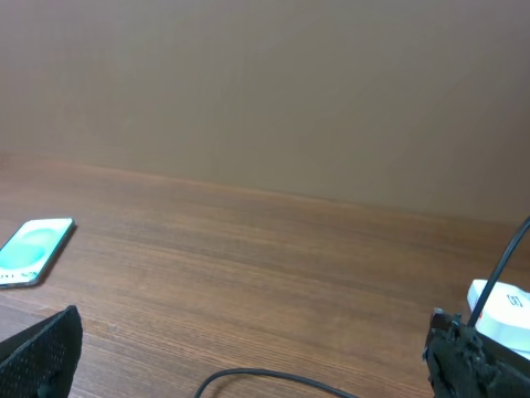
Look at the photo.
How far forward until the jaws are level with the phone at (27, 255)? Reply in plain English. 11.4 in from the fingertips.
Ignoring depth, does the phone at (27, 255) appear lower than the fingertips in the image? No.
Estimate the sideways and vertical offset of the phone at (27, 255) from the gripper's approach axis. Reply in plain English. Shift 11.0 in to the left and 6.7 in down.
